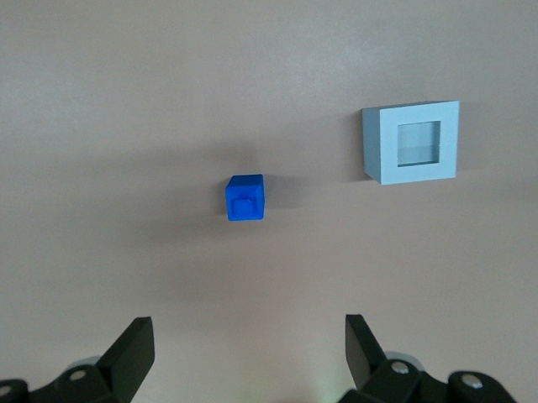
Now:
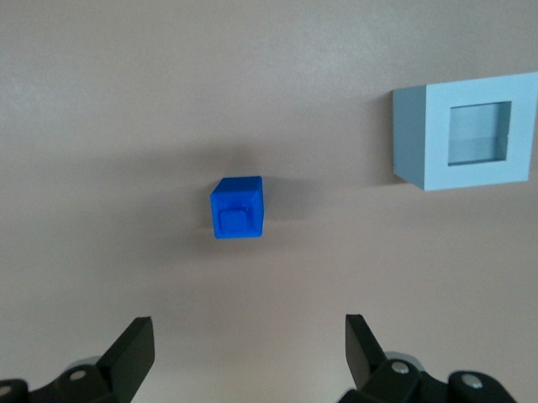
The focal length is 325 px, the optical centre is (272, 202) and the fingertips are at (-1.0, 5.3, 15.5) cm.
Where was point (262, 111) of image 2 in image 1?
[263, 124]
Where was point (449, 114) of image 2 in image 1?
[397, 130]
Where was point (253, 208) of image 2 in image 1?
[257, 198]
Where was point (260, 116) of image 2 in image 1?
[261, 128]
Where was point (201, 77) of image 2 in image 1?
[216, 99]
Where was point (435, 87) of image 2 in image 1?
[386, 111]
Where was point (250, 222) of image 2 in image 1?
[255, 208]
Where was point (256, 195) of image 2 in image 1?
[259, 188]
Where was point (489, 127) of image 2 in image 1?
[428, 138]
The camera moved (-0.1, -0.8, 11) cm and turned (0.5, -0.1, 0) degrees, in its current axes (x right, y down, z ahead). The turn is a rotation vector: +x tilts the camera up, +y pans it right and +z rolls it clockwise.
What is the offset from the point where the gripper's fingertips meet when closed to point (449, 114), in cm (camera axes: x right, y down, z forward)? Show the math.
Same point in image 1: (397, 130)
Lens distortion: small
Without the rotation = (397, 130) rotated by (-0.5, 0.1, 0) degrees = (397, 133)
Parallax in x = 397 - 449 = -52 px
Pixels from centre = 397 - 272 = 125 px
Depth = (focal length * move right - pixels from centre * move ahead) / parallax = (325 * (-0.1) - 125 * 11) / (-52) = (-32.5 - 1375) / (-52) = -1407.5 / (-52) = 27.1 cm
Right of the camera ≈ 14.9 cm
Down from the camera ≈ -7.4 cm
Offset = (right, down, depth) - fingertips = (14.9, -7.4, 27.1) - (-1.0, 5.3, 15.5) = (15.9, -12.7, 11.6) cm
Would closing now pinch that exact spot? no
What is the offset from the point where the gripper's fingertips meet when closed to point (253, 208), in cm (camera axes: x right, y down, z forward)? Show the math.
Same point in image 1: (257, 198)
Lens distortion: small
Without the rotation = (257, 198) rotated by (-0.5, 0.1, 0) degrees = (258, 201)
Parallax in y = 201 - 208 = -7 px, too small to triangulate
Depth by eye ≈ 29.9 cm
Right of the camera = (x - centre x) * depth / focal length = (253 - 272) * 29.9 / 325 = -1.7 cm
Down from the camera = (y - centre y) * depth / focal length = (208 - 202) * 29.9 / 325 = 0.6 cm
Offset = (right, down, depth) - fingertips = (-1.7, 0.6, 29.9) - (-1.0, 5.3, 15.5) = (-0.7, -4.7, 14.4) cm
Would closing now pinch that exact spot? no
